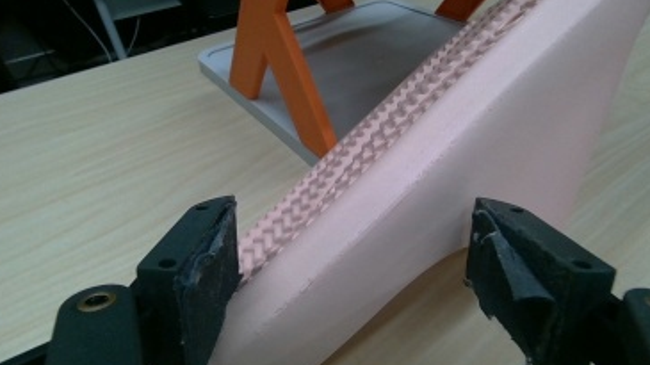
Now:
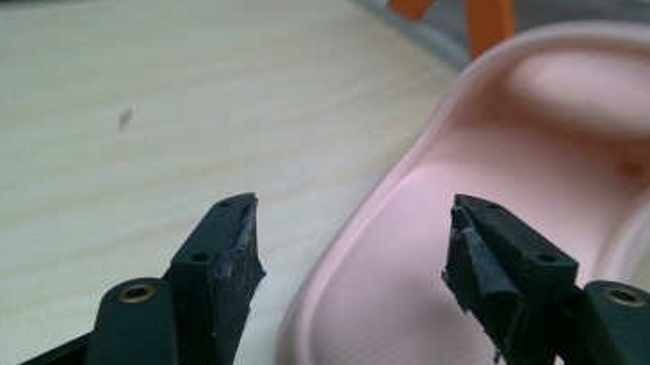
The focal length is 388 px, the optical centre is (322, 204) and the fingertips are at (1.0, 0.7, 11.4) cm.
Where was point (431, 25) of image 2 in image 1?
[267, 103]
